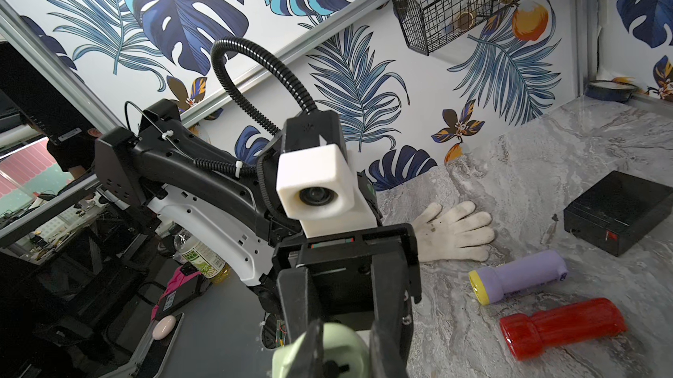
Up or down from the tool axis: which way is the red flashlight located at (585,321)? Down.
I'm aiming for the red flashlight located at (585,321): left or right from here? Right.
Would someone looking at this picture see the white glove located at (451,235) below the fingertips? No.
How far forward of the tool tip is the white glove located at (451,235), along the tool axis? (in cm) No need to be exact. About 34 centimeters.
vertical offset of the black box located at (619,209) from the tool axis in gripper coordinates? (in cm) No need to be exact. Down: 9 centimeters.
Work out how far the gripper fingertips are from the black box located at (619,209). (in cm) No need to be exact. About 43 centimeters.
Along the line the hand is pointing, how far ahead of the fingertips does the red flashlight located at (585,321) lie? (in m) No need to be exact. About 0.14 meters.
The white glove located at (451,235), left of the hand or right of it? Right.
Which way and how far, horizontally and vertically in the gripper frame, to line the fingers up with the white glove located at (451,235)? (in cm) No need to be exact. Right: 19 centimeters, then down: 21 centimeters.
